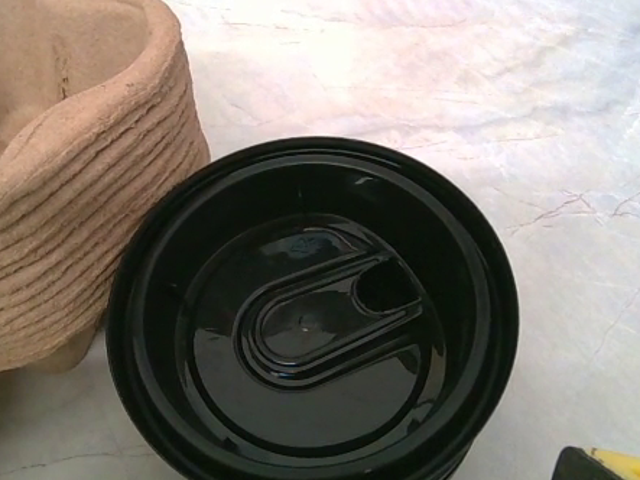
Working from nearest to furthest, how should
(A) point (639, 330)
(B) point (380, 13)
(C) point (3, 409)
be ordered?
(C) point (3, 409) < (A) point (639, 330) < (B) point (380, 13)

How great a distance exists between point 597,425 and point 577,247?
0.067 metres

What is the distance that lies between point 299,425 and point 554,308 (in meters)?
0.107

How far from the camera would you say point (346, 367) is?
0.134m

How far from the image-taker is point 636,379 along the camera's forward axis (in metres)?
0.177

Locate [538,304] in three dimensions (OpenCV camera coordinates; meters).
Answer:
(0.071, 0.021, 0.194)

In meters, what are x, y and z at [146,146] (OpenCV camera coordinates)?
(-0.040, -0.022, 0.130)

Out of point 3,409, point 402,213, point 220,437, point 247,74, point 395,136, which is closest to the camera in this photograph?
point 220,437

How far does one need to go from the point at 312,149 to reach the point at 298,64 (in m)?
0.152

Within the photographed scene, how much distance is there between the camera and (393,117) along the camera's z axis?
25.7 cm

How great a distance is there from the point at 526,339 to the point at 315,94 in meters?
0.146

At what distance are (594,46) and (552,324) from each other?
168 mm

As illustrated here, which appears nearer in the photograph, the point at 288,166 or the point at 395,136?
the point at 288,166

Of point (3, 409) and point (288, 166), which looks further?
point (3, 409)

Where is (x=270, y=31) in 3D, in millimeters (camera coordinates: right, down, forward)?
(-27, -111, 306)

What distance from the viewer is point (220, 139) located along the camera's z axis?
0.814 ft

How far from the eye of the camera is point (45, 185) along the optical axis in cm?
10.9

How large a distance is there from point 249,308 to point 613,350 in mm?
117

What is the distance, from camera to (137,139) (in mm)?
126

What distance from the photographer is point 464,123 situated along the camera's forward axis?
10.02 inches

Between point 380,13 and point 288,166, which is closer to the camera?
point 288,166

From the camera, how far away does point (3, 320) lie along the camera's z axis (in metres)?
0.116

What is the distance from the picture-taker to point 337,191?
0.148 m
